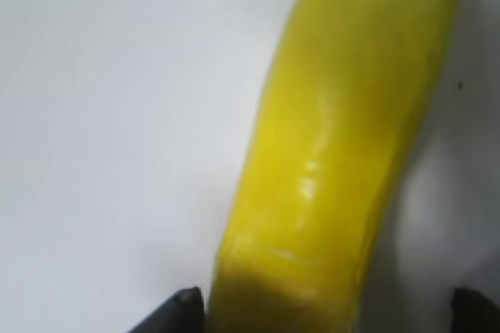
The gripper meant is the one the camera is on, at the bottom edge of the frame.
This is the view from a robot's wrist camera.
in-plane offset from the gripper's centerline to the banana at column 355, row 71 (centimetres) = 0.5 right, 6.2 up
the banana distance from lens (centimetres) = 9.3
